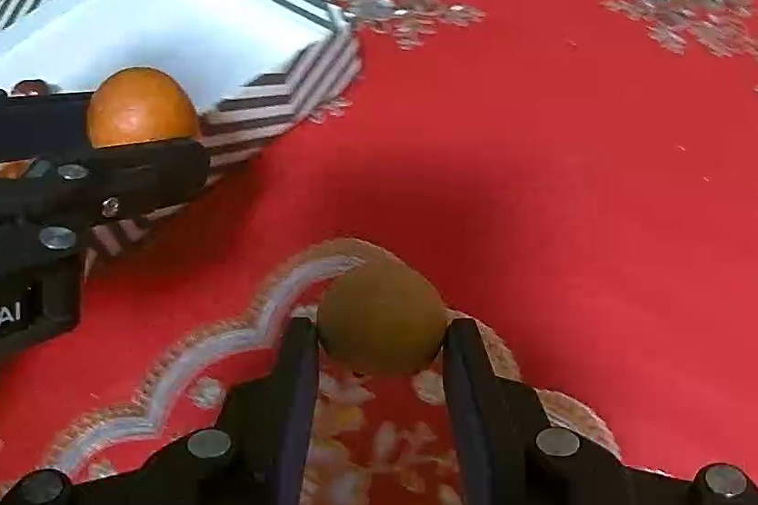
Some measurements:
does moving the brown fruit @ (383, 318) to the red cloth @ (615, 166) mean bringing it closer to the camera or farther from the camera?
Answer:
farther
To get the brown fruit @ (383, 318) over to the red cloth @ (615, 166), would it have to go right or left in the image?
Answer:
right
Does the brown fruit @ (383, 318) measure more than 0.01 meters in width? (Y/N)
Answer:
Y
